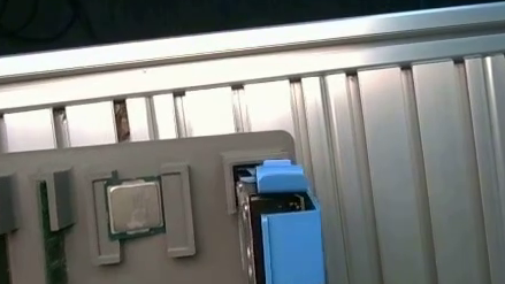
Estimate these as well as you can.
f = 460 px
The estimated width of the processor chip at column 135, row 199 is 0.032 metres.
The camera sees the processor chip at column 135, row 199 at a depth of 0.289 metres.
